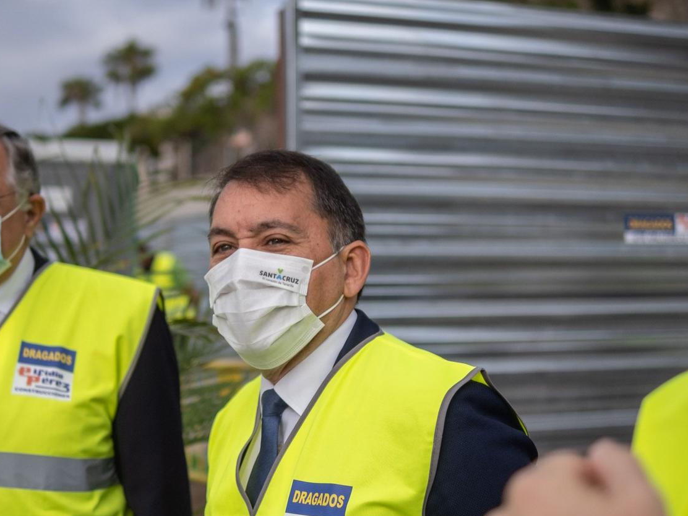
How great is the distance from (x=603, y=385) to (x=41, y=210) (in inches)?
120

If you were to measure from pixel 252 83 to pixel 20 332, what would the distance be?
43.1 metres

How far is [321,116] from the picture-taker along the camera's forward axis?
3947 mm

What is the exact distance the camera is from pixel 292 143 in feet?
12.8

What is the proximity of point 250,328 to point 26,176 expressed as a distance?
3.38 ft

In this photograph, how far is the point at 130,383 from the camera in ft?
7.47

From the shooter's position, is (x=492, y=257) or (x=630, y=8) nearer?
(x=492, y=257)

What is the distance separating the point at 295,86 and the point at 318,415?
2.32 metres

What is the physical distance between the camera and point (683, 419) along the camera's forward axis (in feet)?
3.21

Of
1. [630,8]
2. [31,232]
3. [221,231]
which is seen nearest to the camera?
[221,231]

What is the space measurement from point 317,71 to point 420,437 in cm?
252

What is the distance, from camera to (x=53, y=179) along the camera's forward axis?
588cm

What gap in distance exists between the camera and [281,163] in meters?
2.09

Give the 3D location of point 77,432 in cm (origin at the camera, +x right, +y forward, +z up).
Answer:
(-66, 219, -44)

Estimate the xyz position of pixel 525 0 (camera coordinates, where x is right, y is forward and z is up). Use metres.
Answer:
(2.88, 14.82, 4.12)

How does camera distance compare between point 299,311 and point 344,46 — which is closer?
point 299,311

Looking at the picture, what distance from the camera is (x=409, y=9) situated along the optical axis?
13.7ft

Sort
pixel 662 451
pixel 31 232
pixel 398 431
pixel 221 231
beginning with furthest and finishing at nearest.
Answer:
pixel 31 232 → pixel 221 231 → pixel 398 431 → pixel 662 451

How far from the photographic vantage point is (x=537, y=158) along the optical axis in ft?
14.7

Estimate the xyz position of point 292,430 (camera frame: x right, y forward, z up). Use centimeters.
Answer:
(-11, 186, -36)

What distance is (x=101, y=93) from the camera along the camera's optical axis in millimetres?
66924

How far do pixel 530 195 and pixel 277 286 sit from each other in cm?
267

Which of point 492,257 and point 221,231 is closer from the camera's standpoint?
point 221,231
